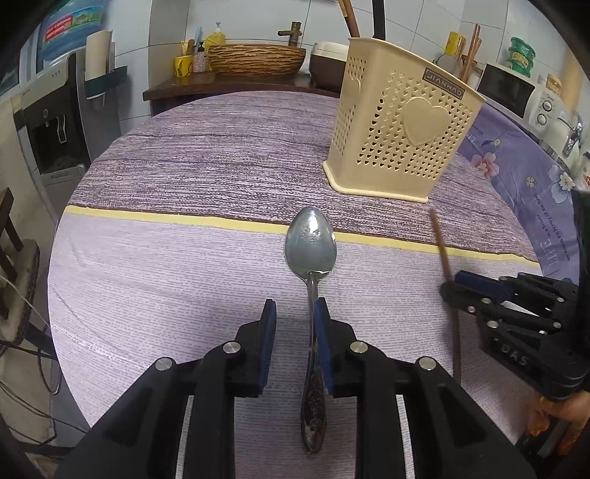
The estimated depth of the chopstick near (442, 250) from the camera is 19.4 cm.
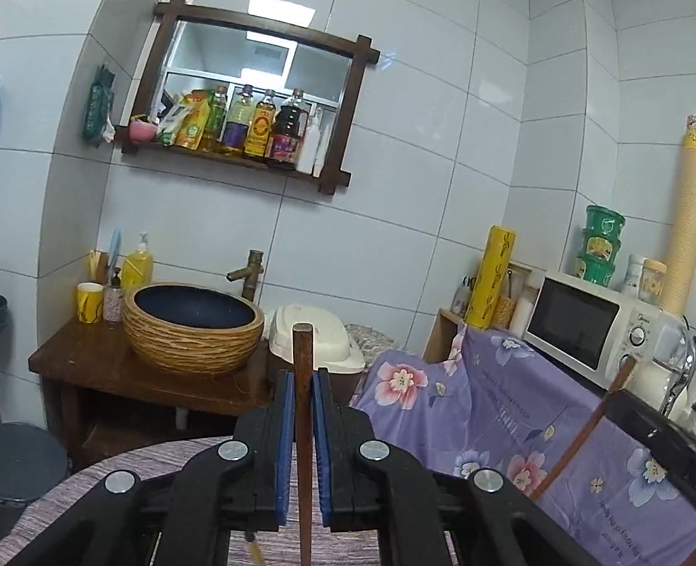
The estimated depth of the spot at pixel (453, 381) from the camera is 109.2 cm.
